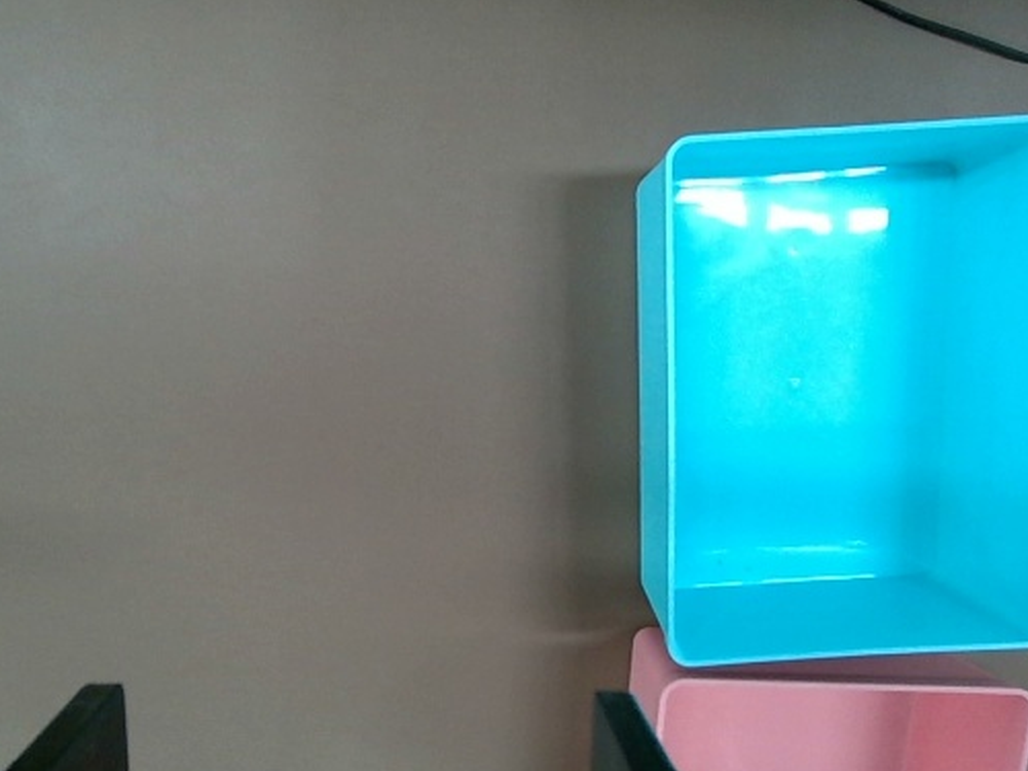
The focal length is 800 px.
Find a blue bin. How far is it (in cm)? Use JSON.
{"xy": [854, 290], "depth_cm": 55.8}
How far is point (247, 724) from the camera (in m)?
0.609
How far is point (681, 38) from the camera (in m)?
0.529
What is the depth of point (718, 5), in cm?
52.6
